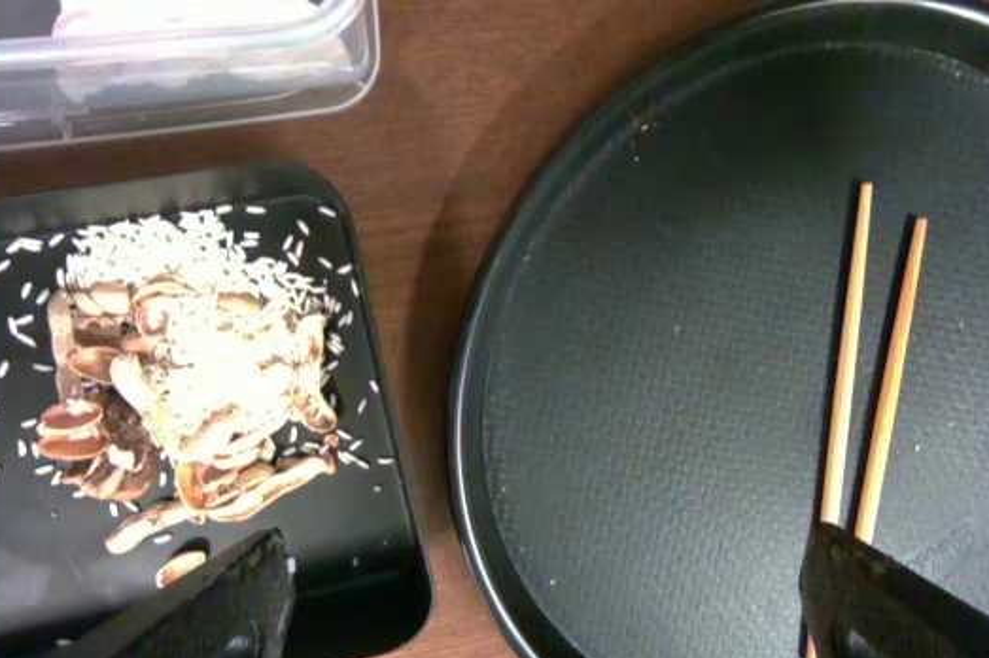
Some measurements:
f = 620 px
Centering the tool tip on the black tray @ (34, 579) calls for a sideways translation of 0.209 m left.
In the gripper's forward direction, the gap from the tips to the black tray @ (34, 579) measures 0.107 m.
